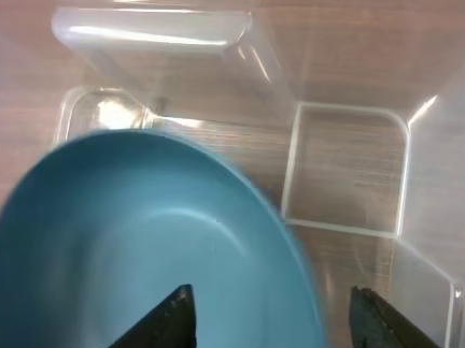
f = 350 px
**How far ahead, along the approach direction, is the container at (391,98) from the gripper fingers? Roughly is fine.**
15 centimeters

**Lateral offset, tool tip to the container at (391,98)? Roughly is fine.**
7 centimeters to the right

